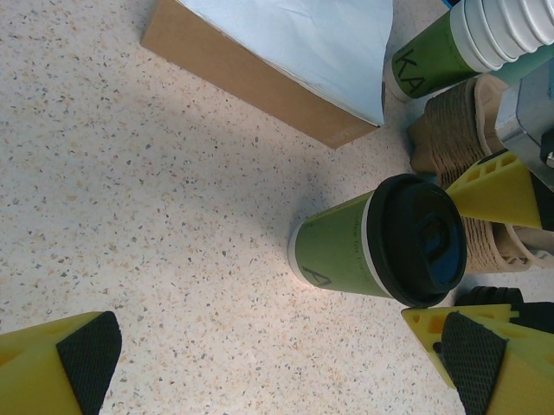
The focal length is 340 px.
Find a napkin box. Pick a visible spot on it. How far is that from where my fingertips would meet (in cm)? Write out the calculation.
Where the fingertips would meet: pixel (281, 330), depth ≈ 9.3 cm
Napkin box: pixel (251, 78), depth ≈ 26.6 cm
Forward = object depth - fingertip depth = 26.6 - 9.3 = 17.3 cm
Right of the fingertips ≈ -2.1 cm
Down from the fingertips ≈ -13.6 cm
Distance = √(forward² + right² + down²) = √(17.3² + (-2.1)² + (-13.6)²) = 22.1 cm
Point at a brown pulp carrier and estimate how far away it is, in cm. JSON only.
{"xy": [454, 117], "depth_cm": 36.0}
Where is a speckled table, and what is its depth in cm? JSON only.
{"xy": [130, 216], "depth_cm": 22.7}
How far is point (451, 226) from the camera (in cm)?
22.2
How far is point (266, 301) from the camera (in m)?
0.274
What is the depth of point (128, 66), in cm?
24.6
